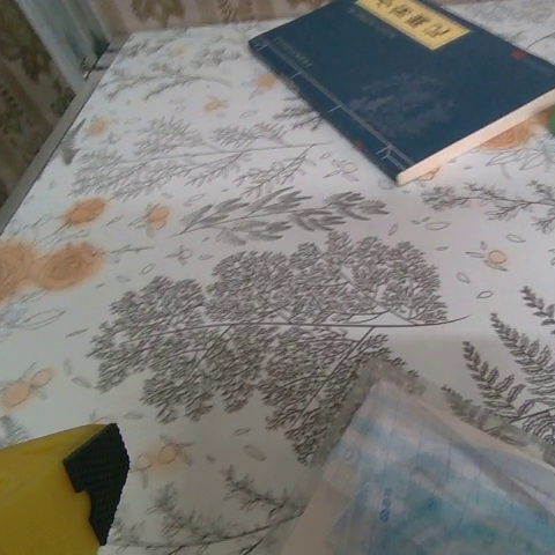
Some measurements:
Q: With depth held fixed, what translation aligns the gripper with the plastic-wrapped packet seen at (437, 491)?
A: 0.031 m to the right; 0.055 m down
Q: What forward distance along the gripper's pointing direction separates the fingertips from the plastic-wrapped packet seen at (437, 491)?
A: 0.032 m
